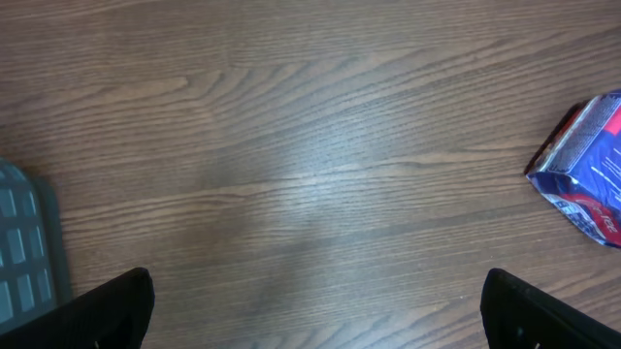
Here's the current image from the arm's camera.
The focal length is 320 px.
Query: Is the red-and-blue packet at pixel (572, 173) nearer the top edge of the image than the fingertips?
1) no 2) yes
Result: 2
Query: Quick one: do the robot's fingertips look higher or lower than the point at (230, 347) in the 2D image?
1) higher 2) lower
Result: 1
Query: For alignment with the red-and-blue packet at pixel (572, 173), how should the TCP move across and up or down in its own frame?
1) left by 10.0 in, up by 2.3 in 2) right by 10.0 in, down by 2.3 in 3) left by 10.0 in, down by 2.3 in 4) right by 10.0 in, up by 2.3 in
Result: 2
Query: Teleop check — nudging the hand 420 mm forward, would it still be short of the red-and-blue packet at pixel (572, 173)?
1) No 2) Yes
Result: 1
